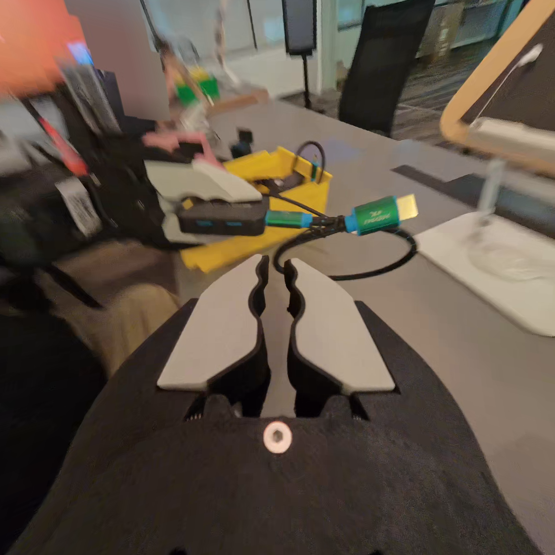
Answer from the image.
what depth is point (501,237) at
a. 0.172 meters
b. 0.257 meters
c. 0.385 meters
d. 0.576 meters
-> c.
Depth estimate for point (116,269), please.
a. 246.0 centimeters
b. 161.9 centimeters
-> b.
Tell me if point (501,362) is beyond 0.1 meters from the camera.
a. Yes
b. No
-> a.
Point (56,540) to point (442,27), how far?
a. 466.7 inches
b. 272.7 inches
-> b.
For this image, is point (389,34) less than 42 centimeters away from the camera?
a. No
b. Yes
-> a.
